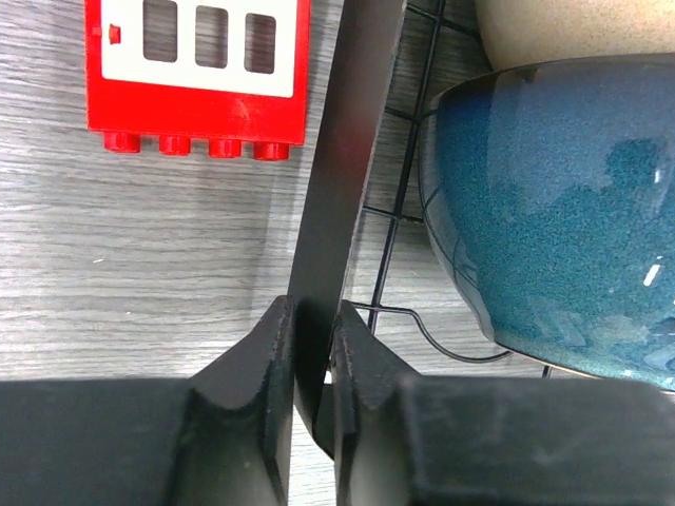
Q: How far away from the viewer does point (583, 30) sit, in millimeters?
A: 125 mm.
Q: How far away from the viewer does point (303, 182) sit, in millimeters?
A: 180 mm.
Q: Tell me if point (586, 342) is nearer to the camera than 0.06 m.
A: No.
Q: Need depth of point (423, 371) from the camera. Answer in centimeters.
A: 21.3 cm.
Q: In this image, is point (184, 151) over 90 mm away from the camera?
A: Yes.
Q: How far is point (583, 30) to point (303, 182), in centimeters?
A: 10.2 cm.
